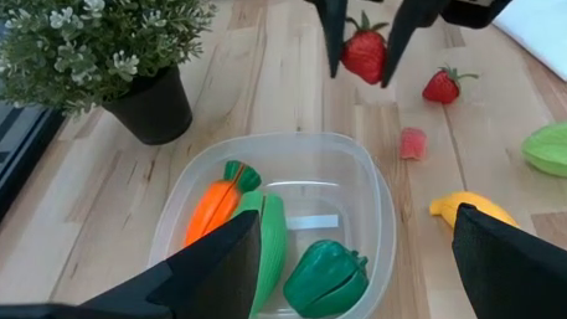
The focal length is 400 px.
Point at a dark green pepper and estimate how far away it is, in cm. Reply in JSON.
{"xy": [325, 288], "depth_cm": 25.6}
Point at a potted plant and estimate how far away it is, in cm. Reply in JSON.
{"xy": [102, 9], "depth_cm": 29.3}
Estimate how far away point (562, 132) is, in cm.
31.2
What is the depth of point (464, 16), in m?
0.311
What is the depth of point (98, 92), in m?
0.332
